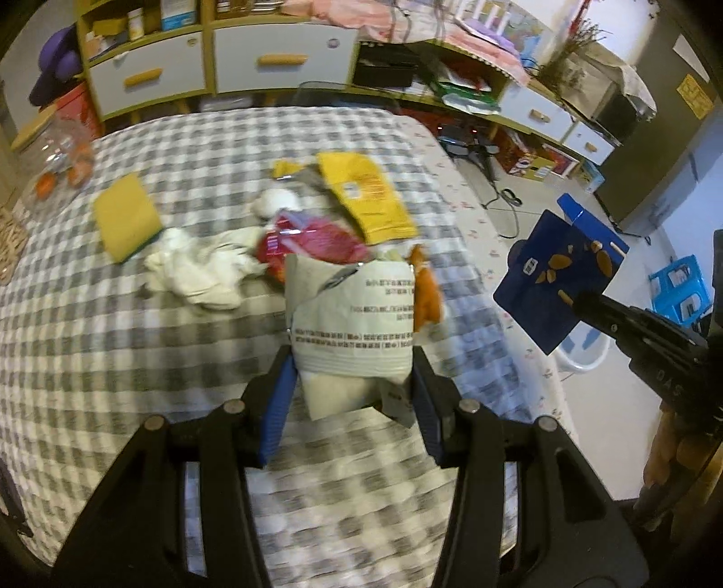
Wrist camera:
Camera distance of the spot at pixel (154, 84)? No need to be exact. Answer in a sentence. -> From the viewpoint of this photo, the spot at pixel (154, 84) is 0.45 m away.
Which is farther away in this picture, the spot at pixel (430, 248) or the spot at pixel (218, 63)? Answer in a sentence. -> When the spot at pixel (430, 248) and the spot at pixel (218, 63) are compared by camera distance, the farther is the spot at pixel (218, 63).
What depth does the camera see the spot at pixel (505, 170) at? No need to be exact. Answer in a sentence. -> Judging by eye, the spot at pixel (505, 170) is 0.95 m from the camera.
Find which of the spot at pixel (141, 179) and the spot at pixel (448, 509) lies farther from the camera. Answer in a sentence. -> When the spot at pixel (141, 179) and the spot at pixel (448, 509) are compared by camera distance, the farther is the spot at pixel (141, 179).
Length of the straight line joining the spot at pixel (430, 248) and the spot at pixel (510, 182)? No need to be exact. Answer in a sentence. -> The spot at pixel (430, 248) and the spot at pixel (510, 182) sit about 0.94 m from each other.
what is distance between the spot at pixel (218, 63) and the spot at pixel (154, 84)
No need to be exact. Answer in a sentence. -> In the real scene, the spot at pixel (218, 63) and the spot at pixel (154, 84) are separated by 0.19 m, point to point.
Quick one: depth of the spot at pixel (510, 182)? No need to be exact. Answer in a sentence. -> The z-distance from the camera to the spot at pixel (510, 182) is 0.92 m.
